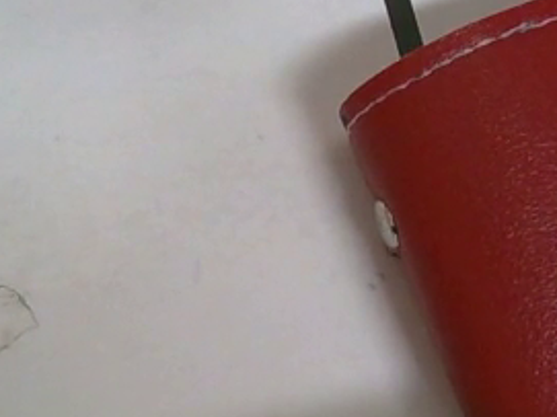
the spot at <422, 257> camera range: 10 centimeters.
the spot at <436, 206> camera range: 10 centimeters.
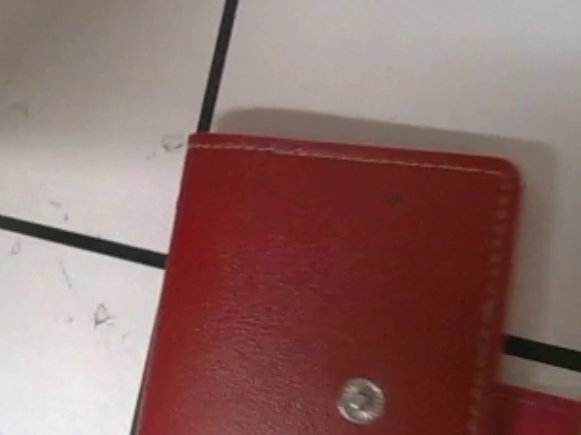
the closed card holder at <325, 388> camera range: 15 centimeters.
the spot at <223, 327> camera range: 16 centimeters.
